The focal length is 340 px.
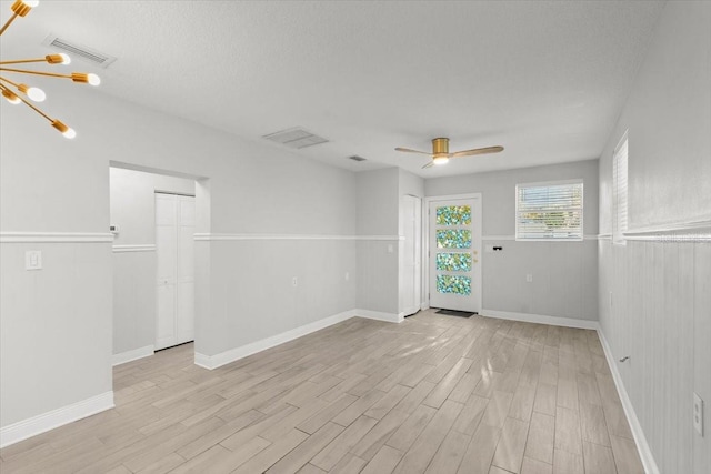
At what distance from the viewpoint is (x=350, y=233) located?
6039 millimetres

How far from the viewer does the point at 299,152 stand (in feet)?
15.8

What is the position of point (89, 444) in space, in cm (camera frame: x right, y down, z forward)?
(-186, 145, 234)

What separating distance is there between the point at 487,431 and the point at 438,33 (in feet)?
8.98

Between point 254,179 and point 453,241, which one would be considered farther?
point 453,241

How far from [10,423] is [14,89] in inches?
94.1

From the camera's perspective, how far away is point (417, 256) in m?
6.39

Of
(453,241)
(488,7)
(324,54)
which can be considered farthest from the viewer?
(453,241)

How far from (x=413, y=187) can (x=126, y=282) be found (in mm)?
4651

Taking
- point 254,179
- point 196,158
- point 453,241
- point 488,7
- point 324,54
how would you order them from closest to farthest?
1. point 488,7
2. point 324,54
3. point 196,158
4. point 254,179
5. point 453,241

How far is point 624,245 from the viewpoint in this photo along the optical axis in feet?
9.21

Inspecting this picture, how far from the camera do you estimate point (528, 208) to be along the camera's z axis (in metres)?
5.70

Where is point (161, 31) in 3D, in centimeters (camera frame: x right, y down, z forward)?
(-116, -123, 201)

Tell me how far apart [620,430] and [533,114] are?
2769 millimetres

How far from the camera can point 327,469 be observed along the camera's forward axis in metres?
2.07

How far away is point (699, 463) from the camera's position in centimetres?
130

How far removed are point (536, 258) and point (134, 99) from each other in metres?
5.82

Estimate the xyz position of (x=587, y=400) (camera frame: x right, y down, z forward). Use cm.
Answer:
(202, 143, 293)

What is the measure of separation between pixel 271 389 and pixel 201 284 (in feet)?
4.79

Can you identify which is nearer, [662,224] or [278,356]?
[662,224]

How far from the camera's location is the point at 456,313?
615 cm

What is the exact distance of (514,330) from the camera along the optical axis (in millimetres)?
5090

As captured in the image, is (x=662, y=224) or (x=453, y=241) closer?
(x=662, y=224)
